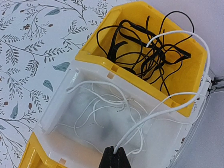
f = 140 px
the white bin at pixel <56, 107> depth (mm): 166
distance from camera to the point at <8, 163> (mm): 172
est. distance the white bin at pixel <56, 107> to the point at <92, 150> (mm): 95
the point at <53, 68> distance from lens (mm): 215
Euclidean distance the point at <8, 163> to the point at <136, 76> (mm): 269
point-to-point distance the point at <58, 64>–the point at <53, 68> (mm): 11
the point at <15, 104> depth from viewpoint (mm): 193
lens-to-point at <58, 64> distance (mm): 218
